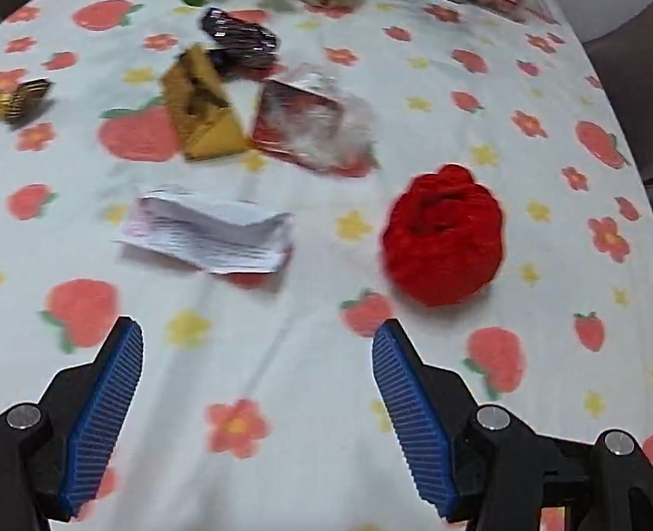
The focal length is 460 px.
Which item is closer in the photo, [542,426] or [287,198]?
[542,426]

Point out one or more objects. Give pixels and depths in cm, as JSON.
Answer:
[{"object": "dark foil wrapper", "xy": [243, 31], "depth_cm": 38.6}, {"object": "crumpled white paper", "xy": [208, 227], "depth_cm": 27.1}, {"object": "red bunched bag", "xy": [442, 235], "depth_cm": 26.5}, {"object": "gold wrapper box", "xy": [204, 115], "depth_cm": 31.2}, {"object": "small gold-and-brown wrapper", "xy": [14, 99], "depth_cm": 29.8}]

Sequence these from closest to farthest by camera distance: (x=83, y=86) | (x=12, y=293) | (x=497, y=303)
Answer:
(x=12, y=293) < (x=497, y=303) < (x=83, y=86)

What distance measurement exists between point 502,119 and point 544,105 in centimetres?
9.2

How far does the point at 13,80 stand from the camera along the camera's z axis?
345mm

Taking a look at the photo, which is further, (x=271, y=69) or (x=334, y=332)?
(x=271, y=69)

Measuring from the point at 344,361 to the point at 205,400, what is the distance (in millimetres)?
84

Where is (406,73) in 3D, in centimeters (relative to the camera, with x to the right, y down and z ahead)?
(9.0, -20.0, 45.8)

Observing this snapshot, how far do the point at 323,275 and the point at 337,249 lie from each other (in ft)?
0.080

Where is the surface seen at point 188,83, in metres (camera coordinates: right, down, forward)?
(-0.106, -0.141, 0.329)

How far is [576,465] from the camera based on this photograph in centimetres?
7.5

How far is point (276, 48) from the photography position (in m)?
0.405

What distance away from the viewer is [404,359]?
0.103 meters

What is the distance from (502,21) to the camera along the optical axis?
0.613m

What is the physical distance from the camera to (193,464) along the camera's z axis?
0.730ft

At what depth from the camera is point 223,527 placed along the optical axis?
0.682ft

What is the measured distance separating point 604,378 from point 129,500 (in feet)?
1.074

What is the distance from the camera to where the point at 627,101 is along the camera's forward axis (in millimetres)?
853
